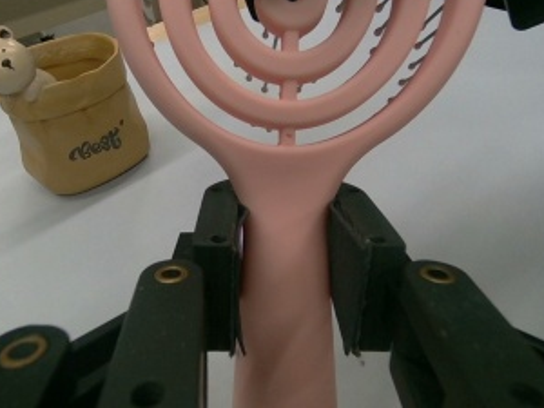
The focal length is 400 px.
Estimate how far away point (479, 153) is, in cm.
25.5
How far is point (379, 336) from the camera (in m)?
0.078
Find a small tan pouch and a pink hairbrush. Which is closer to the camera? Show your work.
Small tan pouch: pixel (78, 126), depth ≈ 23.1 cm
Pink hairbrush: pixel (287, 174), depth ≈ 8.6 cm
Comparison: 8.6 < 23.1
Closer: pink hairbrush
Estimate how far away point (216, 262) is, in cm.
7.5
